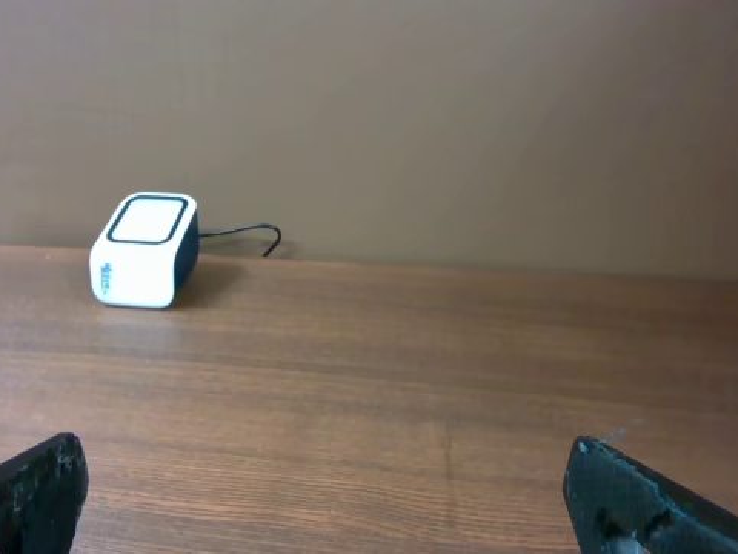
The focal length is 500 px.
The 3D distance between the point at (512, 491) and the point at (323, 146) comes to 16.1 inches.
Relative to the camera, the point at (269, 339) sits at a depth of 18.3 inches.
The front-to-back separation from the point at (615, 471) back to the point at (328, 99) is 18.6 inches.
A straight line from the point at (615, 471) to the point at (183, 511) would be 11.0 inches long.
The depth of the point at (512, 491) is 12.9 inches.
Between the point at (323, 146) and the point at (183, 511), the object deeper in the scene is the point at (323, 146).
